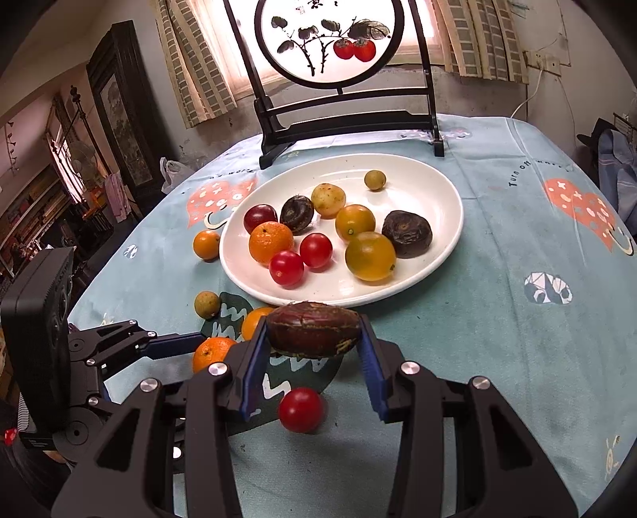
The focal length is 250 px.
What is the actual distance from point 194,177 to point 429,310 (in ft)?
1.978

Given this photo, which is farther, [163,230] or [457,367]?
[163,230]

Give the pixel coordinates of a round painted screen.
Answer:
[331, 40]

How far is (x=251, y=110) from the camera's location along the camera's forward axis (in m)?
1.070

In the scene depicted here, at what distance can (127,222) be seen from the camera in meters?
1.532

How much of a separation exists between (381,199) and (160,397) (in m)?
0.281

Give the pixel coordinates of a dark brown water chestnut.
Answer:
(313, 328)

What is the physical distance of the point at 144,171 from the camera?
1.314 meters

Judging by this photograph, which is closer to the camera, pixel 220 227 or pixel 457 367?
pixel 457 367

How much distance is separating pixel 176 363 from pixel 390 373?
20.8cm

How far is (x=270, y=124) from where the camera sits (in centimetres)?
47.1

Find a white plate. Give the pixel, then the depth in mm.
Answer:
[446,247], 164 mm

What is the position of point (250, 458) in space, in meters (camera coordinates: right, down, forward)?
(-0.044, 0.135, 0.122)

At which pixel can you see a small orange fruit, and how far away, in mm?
[206, 244], 278 mm

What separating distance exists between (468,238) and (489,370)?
0.423ft

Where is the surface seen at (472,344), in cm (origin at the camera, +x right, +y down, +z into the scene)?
(10.9, 5.9, 13.7)

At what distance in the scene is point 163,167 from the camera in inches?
42.36

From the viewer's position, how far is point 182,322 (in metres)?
0.228

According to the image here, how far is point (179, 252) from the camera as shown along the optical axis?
0.323 metres

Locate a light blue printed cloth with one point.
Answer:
[518, 339]

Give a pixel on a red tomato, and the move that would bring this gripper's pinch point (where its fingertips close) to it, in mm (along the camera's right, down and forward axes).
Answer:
(301,409), offset (-9, 50, -6)

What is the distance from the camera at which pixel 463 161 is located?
0.994 ft

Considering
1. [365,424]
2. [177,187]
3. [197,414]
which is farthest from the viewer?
[177,187]
